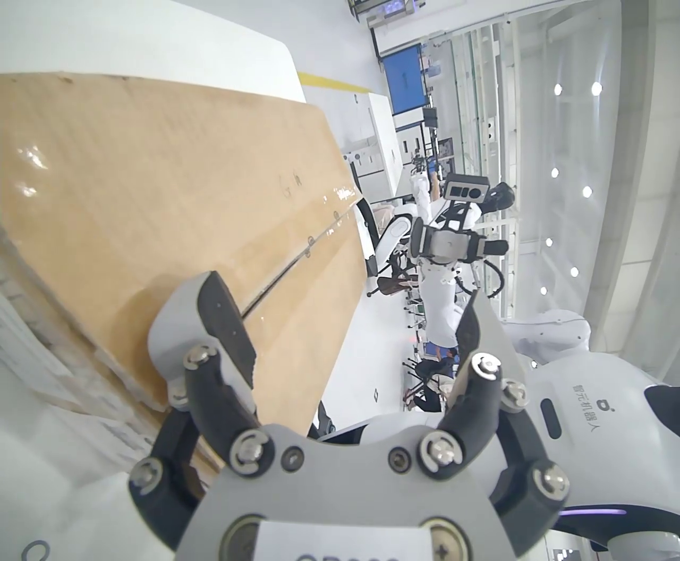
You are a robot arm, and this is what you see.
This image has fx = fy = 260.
how far is point (523, 77) from point (484, 22) in real life
I need it in metres.
1.33 m

Order point (447, 192) and point (608, 97) by distance to the camera: which is closest?
Point (447, 192)

Point (464, 180) is less than 0.2 m from camera, true? Answer yes or no.
No

Estimate how far from the lens point (409, 15) is. I need it in metres.
4.33 m

What's the depth of point (484, 22) in this frame (metres)?
4.06 m

Ranking point (523, 77) and point (88, 133) by distance from the camera, which comes out farther?
Point (523, 77)

